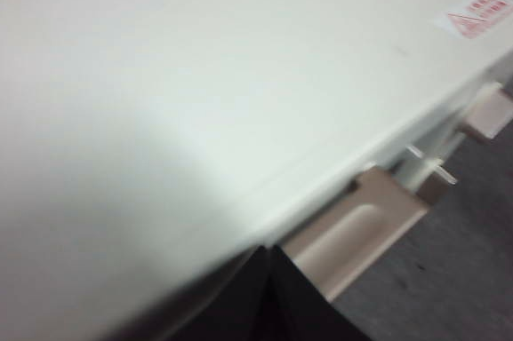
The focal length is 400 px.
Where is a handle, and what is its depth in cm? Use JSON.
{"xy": [356, 234], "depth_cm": 13.6}
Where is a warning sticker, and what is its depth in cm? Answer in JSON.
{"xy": [476, 15], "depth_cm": 19.9}
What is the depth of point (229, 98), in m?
0.149
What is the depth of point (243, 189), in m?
0.128
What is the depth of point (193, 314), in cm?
12.2
